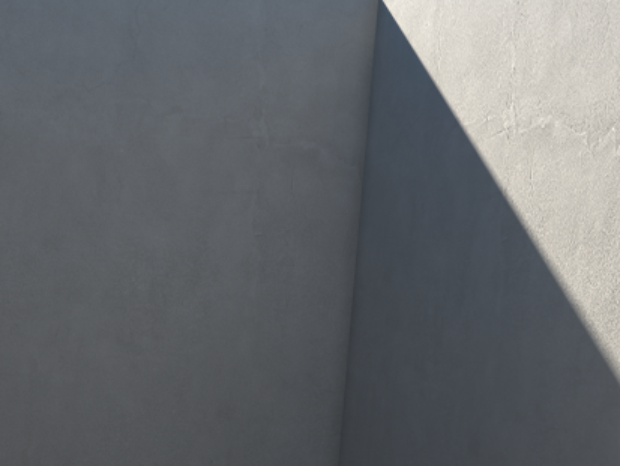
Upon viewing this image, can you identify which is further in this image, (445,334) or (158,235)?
(158,235)

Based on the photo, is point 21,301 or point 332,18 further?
point 332,18

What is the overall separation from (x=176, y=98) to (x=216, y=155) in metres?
0.32

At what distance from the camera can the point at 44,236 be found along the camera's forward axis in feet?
19.7

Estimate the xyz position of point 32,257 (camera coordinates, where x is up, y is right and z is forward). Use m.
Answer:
(-0.11, -1.23, 5.97)

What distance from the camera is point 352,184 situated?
21.8 feet

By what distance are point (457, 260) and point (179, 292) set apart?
4.44 ft

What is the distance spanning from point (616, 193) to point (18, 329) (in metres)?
2.71

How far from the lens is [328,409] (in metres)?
6.55

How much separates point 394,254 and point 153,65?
1410 millimetres

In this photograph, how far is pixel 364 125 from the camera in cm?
668

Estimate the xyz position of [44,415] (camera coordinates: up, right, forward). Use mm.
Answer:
(-819, -1192, 5964)

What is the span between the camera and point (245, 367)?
20.9 feet

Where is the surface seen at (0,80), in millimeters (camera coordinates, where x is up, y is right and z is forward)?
(657, -1345, 5943)

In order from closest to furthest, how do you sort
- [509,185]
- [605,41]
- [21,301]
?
[605,41]
[509,185]
[21,301]

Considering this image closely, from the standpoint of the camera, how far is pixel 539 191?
17.2 ft

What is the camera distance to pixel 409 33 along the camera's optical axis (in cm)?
640

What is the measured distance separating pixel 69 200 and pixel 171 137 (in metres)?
0.57

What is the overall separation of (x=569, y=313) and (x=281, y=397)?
6.31 ft

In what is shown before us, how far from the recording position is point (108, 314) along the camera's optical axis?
6104 mm

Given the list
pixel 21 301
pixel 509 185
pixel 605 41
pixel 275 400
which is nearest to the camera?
pixel 605 41

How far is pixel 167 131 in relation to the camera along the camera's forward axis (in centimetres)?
625

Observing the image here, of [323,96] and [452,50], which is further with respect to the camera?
[323,96]
